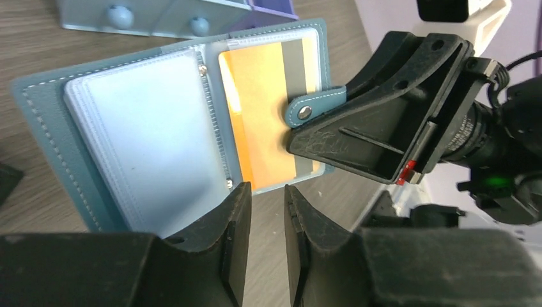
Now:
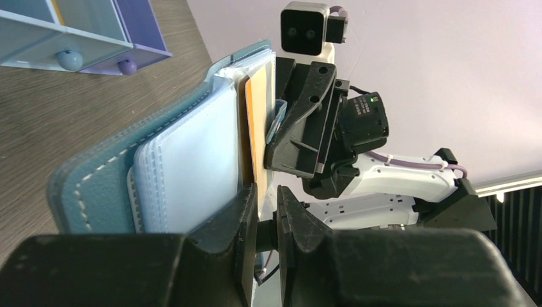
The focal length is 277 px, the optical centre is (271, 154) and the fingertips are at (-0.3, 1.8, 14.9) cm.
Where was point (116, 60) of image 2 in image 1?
[244, 26]
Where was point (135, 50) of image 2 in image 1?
[255, 13]
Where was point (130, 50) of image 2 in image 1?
[249, 13]
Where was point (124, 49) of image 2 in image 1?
[243, 12]
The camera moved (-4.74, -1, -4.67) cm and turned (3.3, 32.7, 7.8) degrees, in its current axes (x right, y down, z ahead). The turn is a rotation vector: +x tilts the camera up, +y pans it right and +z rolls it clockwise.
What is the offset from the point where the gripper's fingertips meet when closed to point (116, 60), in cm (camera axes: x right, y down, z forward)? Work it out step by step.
Match in image 1: (244, 26)
Lens distortion: small
With the camera's turn undone = (244, 26) rotated by (-3.3, -32.7, -7.8) degrees = (33, 31)
Parallax in x = 33 - 116 = -83 px
Pixels from centre = 33 - 271 = -238 px
Depth = (focal length · move right - pixels from centre · move ahead) / parallax = (277 · (-4.74) - (-238) · (-4.67)) / (-83) = (-1312.98 - 1111.46) / (-83) = -2424.44 / (-83) = 29.2 cm
Right of the camera ≈ -16.5 cm
Down from the camera ≈ -10.0 cm
From the fingertips = (right, down, depth) - fingertips = (-16.5, -10.0, 29.2) - (-0.3, 1.8, 14.9) = (-16.2, -11.8, 14.3) cm
Between the fingers? no
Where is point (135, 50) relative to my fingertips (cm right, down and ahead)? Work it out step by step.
Match in image 1: (255, 13)
Lens distortion: small
With the camera's turn undone = (255, 13) rotated by (-3.3, -32.7, -7.8) degrees = (49, 17)
Parallax in x = 49 - 135 = -86 px
Pixels from centre = 49 - 271 = -222 px
Depth = (focal length · move right - pixels from centre · move ahead) / parallax = (277 · (-4.74) - (-222) · (-4.67)) / (-86) = (-1312.98 - 1036.74) / (-86) = -2349.72 / (-86) = 27.3 cm
Right of the camera ≈ -13.5 cm
Down from the camera ≈ -10.4 cm
From the fingertips = (right, down, depth) - fingertips = (-13.5, -10.4, 27.3) - (-0.3, 1.8, 14.9) = (-13.2, -12.2, 12.4) cm
Between the fingers? no
